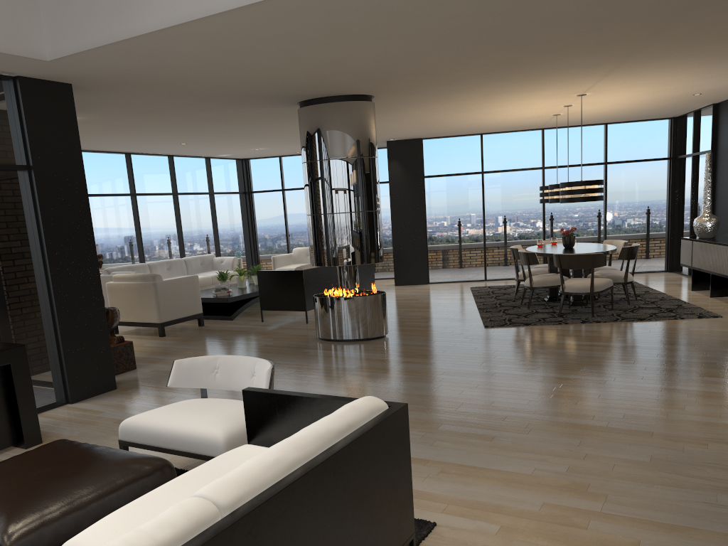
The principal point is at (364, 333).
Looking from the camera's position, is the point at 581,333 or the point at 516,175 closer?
the point at 581,333

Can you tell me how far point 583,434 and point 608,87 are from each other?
5.15 metres

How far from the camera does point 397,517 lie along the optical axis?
2434 millimetres

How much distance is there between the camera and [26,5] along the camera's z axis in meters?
4.48

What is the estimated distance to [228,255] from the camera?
13.2 meters

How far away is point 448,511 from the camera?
3143 mm

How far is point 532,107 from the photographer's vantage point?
8.71 metres

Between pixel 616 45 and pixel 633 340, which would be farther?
pixel 633 340

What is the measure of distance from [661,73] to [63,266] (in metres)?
6.39

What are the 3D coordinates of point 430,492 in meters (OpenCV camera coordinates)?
(0.36, 0.85, 3.37)

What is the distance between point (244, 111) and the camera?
24.5 feet

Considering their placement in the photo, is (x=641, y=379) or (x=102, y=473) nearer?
(x=102, y=473)

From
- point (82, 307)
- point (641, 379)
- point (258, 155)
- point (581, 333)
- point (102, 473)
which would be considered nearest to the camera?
point (102, 473)

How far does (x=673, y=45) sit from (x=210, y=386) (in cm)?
493

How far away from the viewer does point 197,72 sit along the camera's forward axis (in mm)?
5294

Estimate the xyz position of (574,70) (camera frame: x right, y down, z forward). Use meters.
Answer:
(2.10, -2.64, 6.29)

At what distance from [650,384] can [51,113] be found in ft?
17.7

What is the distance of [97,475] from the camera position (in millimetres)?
2691

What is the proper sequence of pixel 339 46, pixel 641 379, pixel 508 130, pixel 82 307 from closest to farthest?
pixel 339 46
pixel 641 379
pixel 82 307
pixel 508 130

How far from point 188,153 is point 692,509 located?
1065cm

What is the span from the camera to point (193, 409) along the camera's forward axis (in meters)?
3.58

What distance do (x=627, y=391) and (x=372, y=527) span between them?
3279 millimetres

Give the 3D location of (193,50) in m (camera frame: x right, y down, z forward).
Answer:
(-1.25, -2.08, 4.62)
